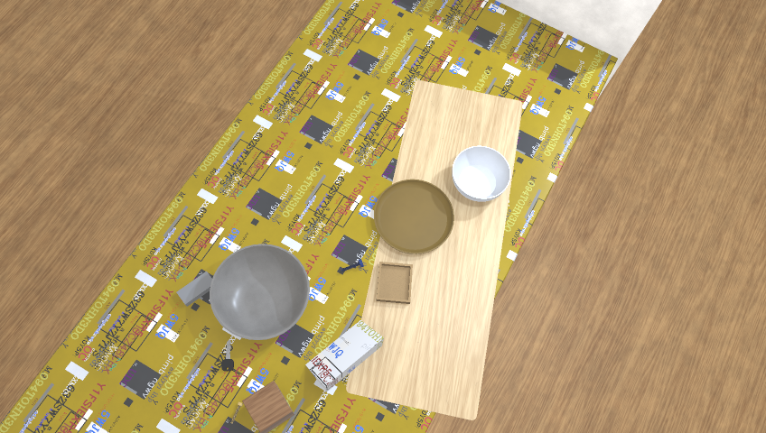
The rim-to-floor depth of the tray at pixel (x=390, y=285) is 0.3 in.
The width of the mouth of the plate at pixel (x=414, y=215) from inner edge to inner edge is 5.5 in.
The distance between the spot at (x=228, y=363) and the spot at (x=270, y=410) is 4.9 in.
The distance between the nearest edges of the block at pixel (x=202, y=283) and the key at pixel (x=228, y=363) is 3.6 in.
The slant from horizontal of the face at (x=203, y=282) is 0 degrees.
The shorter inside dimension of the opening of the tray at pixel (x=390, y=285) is 2.0 in.
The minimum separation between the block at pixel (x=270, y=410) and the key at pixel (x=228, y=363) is 2.4 in.
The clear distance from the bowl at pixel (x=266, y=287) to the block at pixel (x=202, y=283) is 0.8 in.
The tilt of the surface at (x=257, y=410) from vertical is 90 degrees.
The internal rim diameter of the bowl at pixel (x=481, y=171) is 4.1 in.
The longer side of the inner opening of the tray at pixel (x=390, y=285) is 2.4 in.
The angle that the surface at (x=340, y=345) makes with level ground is 49 degrees.
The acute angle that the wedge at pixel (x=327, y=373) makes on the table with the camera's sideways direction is 40 degrees.
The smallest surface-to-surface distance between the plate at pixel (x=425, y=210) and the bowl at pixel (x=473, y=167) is 0.9 in.
